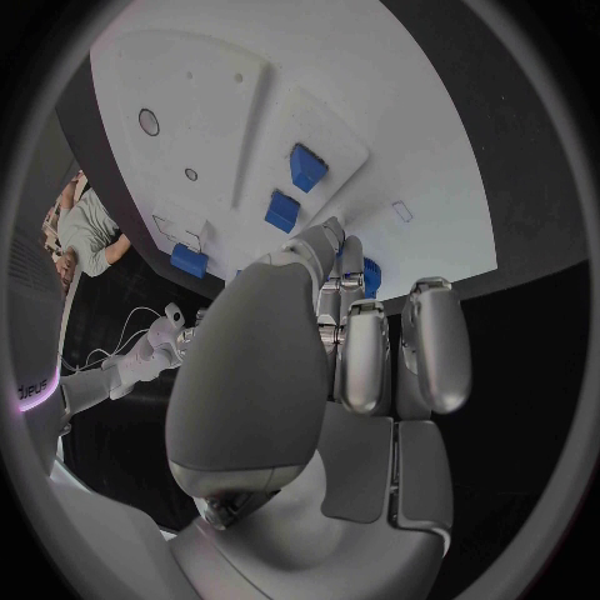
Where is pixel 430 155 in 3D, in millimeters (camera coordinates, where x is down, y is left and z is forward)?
(-67, -75, 66)

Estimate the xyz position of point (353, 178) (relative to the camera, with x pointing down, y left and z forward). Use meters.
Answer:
(-0.066, -0.035, 0.099)

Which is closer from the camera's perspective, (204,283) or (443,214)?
(443,214)

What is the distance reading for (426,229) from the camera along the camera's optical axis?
0.361ft

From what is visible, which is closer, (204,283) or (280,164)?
(280,164)

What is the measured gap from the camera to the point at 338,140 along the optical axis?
0.245 ft

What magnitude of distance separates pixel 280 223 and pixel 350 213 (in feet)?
0.186

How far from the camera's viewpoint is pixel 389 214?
0.114 meters

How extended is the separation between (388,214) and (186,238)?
0.226 meters

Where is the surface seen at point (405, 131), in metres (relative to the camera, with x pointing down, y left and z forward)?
(-0.073, -0.056, 0.062)

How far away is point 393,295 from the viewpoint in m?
0.215

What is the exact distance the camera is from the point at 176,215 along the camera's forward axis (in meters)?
0.157

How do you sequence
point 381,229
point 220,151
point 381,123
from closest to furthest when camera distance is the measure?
1. point 381,123
2. point 220,151
3. point 381,229

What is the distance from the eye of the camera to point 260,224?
152mm

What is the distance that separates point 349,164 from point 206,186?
0.383ft

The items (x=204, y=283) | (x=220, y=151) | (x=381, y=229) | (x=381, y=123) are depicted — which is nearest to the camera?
(x=381, y=123)

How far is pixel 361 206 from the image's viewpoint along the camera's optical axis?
11.7cm

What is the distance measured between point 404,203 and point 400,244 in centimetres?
4.2

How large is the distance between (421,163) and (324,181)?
0.208ft

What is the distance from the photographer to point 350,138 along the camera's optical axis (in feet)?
0.240

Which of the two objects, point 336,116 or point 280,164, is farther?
point 280,164

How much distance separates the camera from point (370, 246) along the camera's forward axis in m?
0.152

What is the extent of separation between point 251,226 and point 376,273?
134 millimetres
